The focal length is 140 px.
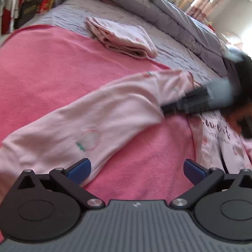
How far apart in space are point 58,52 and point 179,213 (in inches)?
11.43

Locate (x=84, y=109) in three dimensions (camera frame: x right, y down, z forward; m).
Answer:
(-0.055, -0.021, 0.183)

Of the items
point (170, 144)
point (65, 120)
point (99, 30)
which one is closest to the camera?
point (65, 120)

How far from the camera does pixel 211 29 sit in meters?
1.640

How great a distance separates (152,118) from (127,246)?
22.0 cm

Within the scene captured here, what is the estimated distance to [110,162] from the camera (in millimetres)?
170

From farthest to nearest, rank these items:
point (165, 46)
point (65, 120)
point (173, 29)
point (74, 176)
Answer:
point (173, 29), point (165, 46), point (65, 120), point (74, 176)

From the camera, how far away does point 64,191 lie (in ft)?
0.229

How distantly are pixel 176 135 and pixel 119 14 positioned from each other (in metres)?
0.685

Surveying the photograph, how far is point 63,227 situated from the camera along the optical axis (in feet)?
0.137

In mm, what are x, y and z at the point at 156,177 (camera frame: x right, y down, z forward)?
(40, 70, 186)

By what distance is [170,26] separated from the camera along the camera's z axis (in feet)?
2.359

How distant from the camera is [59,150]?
0.476ft

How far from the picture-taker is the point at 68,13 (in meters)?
0.366

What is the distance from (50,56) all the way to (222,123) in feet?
1.730

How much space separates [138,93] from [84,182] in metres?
0.179

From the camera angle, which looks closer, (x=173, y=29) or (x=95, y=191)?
(x=95, y=191)

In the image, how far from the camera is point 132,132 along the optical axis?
0.682 ft

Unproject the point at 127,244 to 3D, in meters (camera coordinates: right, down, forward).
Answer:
(-0.001, 0.038, 0.035)

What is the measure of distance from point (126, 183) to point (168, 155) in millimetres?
91

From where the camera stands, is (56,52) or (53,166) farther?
(56,52)

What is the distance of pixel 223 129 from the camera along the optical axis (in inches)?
15.44

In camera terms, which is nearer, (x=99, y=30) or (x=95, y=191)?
(x=95, y=191)
